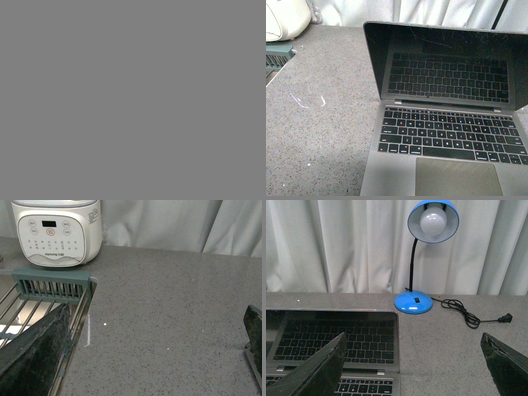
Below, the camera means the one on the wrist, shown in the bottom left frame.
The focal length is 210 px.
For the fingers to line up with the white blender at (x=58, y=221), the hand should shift 0.18 m left.
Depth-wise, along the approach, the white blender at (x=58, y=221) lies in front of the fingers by 0.37 m.
